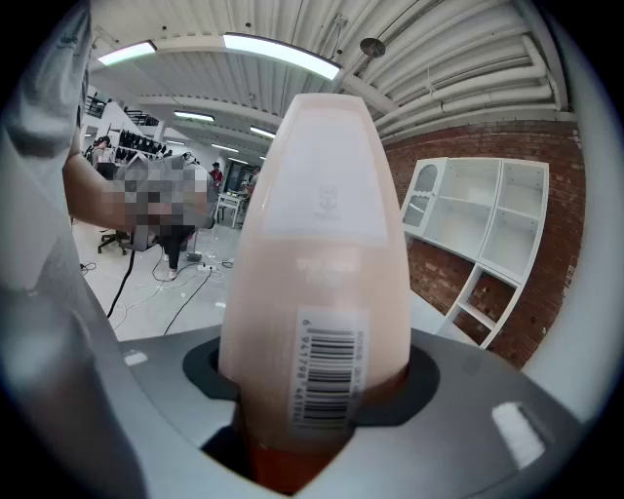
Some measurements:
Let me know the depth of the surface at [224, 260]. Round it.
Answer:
83 in
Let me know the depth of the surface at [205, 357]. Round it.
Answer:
2 in
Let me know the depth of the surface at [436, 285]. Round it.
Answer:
38 in
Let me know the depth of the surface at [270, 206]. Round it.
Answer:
3 in
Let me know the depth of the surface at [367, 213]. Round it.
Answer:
3 in
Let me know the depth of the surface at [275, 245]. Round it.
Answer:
3 in
